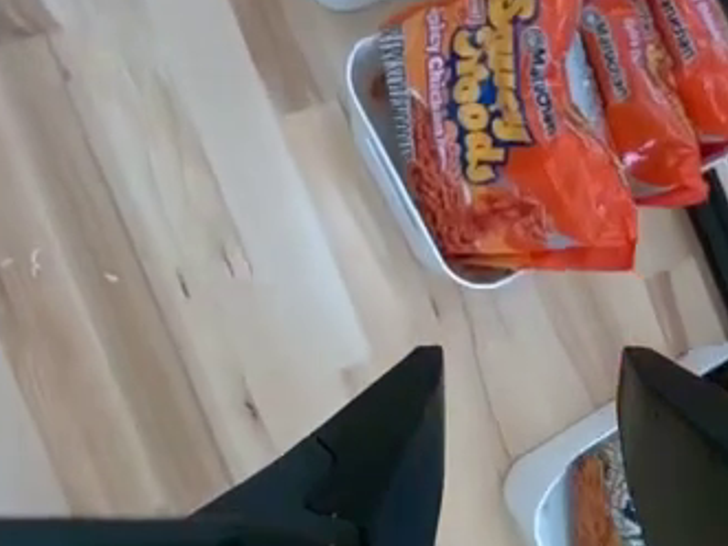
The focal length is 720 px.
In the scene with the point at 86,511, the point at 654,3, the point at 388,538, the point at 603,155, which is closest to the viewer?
the point at 388,538

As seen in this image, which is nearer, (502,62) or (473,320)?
(502,62)

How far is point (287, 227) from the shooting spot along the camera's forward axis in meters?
0.423

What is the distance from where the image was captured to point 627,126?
34.9 cm

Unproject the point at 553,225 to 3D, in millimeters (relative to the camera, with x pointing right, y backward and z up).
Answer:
(86, -311, 21)

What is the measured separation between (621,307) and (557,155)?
185 mm

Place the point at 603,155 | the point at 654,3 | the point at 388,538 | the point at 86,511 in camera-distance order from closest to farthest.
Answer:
the point at 388,538, the point at 603,155, the point at 654,3, the point at 86,511

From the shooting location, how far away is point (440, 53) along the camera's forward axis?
332 mm

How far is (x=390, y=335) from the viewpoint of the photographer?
0.425 metres

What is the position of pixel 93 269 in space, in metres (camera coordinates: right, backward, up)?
(-0.144, -0.409, 0.002)

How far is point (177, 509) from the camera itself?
0.404 metres

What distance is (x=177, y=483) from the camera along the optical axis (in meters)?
0.405

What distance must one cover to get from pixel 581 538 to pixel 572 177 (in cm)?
21.7

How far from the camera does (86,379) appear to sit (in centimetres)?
40.4

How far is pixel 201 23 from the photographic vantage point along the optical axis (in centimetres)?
42.5

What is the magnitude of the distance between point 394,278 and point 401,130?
4.13 inches

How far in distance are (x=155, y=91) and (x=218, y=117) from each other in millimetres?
37

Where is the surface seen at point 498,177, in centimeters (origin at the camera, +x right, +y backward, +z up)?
(6.2, -31.9, 4.4)

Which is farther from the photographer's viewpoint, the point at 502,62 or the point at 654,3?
the point at 654,3

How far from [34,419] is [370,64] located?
0.256 metres

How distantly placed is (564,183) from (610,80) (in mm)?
87

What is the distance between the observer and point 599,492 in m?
0.378

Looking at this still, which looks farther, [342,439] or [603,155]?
[603,155]
